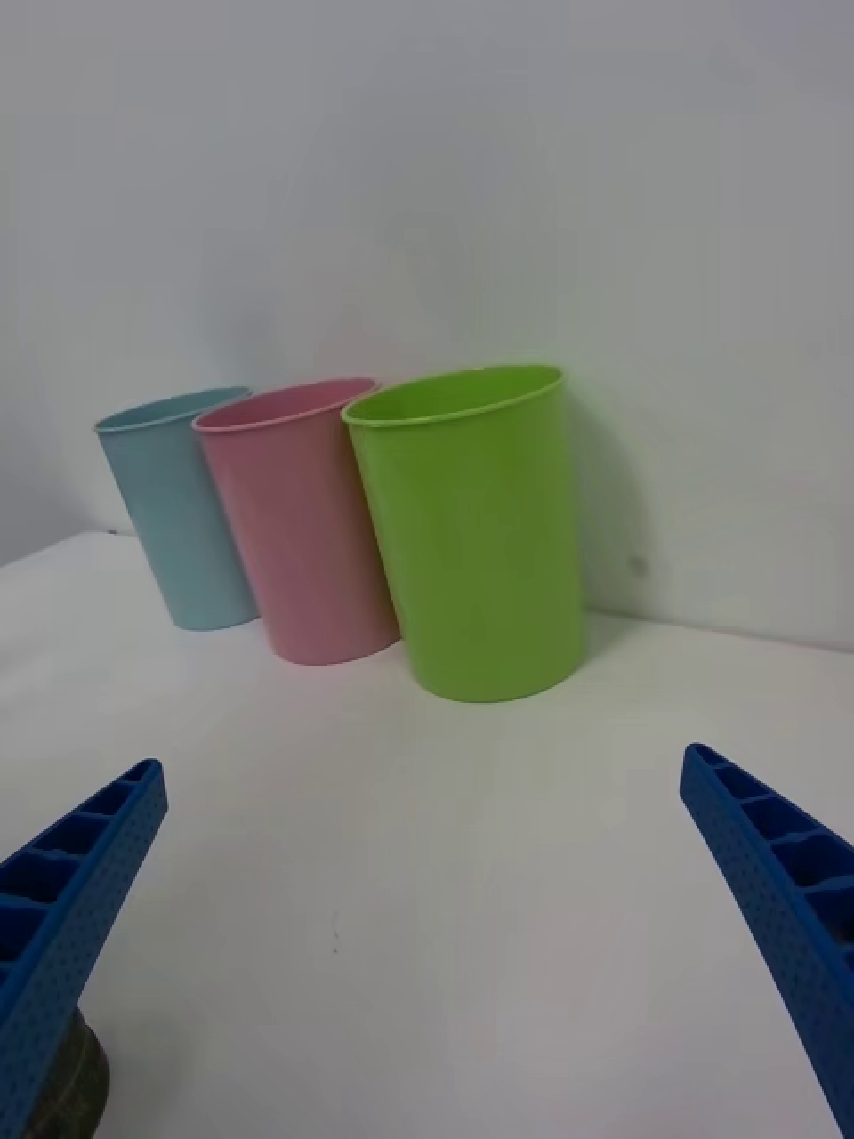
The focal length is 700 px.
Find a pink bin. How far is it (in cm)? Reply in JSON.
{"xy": [289, 484], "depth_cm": 55.2}
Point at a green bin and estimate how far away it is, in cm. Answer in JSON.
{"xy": [472, 508], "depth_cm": 46.3}
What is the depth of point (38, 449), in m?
1.17
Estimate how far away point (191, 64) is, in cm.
63.7
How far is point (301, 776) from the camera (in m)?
0.49
